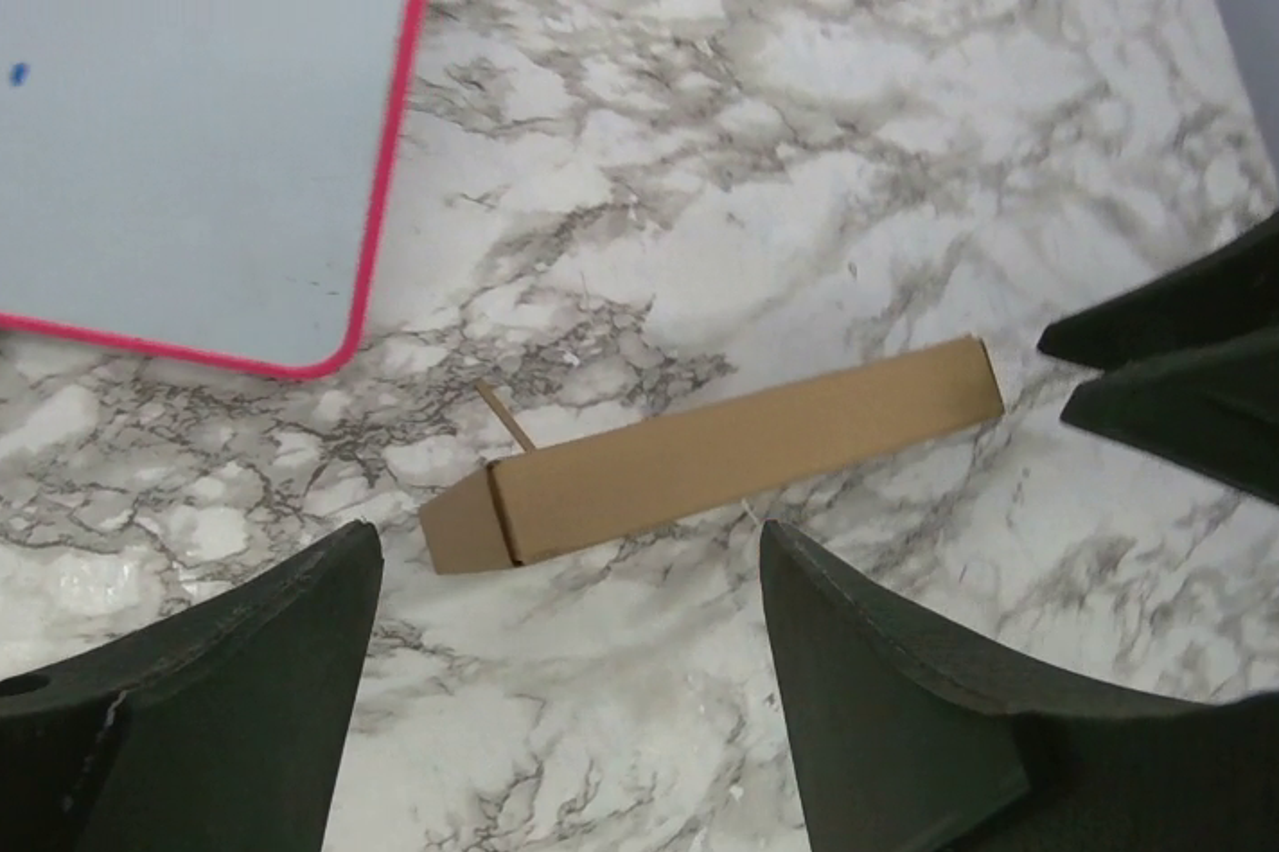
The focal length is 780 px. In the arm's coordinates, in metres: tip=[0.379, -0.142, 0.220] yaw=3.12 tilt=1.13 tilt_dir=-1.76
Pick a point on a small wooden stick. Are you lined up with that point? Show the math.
Small wooden stick: pixel (484, 387)
Where the gripper would land, going straight down: (421, 584)
Error right in the picture ≈ 0.022 m
Error up in the picture ≈ 0.087 m
Picture right, in the arm's axes = (cos(yaw), sin(yaw)) = (cos(3.12), sin(3.12)) = (-1.000, 0.022)
Picture up, in the arm's axes = (-sin(yaw), cos(yaw)) = (-0.022, -1.000)
Move = error right * picture right + error up * picture up = 0.022 * (-1.000, 0.022) + 0.087 * (-0.022, -1.000) = (-0.024, -0.087) m
Target = tip + move = (0.379, -0.142) + (-0.024, -0.087) = (0.355, -0.229) m
Length of the move = sqrt((-0.024)^2 + (-0.087)^2) = 0.090 m
Lined up (within 0.02 m)? 0.090 >= 0.02, so no
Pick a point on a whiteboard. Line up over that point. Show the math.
Whiteboard: pixel (114, 157)
Where the gripper would land, going straight down: (421, 584)
Error right in the picture ≈ -0.114 m
Error up in the picture ≈ 0.127 m
Picture right, in the arm's axes = (cos(yaw), sin(yaw)) = (cos(3.12), sin(3.12)) = (-1.000, 0.022)
Picture up, in the arm's axes = (-sin(yaw), cos(yaw)) = (-0.022, -1.000)
Move = error right * picture right + error up * picture up = -0.114 * (-1.000, 0.022) + 0.127 * (-0.022, -1.000) = (0.111, -0.130) m
Target = tip + move = (0.379, -0.142) + (0.111, -0.130) = (0.490, -0.272) m
Length of the move = sqrt(0.111^2 + (-0.130)^2) = 0.171 m
Lined up already (within 0.02 m)? 0.171 >= 0.02, so no
